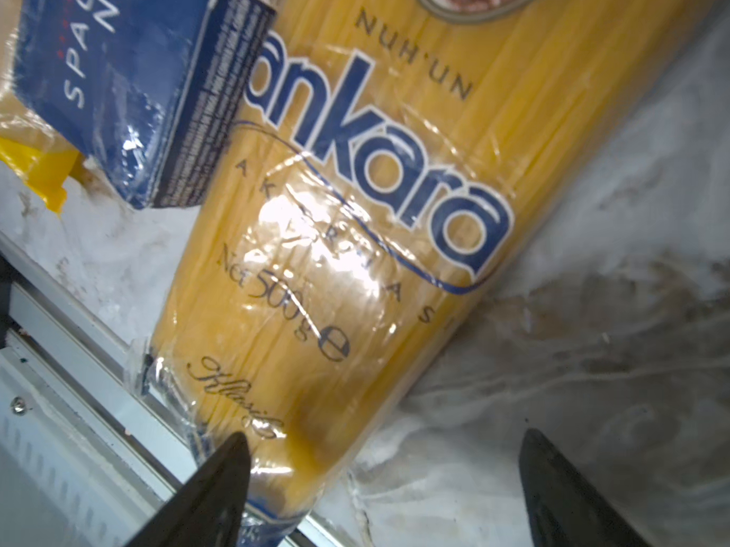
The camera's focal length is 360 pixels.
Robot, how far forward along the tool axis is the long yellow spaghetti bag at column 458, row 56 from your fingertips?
Around 18 mm.
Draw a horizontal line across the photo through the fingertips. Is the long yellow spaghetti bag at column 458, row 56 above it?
Yes.
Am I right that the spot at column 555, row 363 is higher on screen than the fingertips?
Yes.
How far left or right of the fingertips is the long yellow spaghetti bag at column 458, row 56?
14 mm to the right.
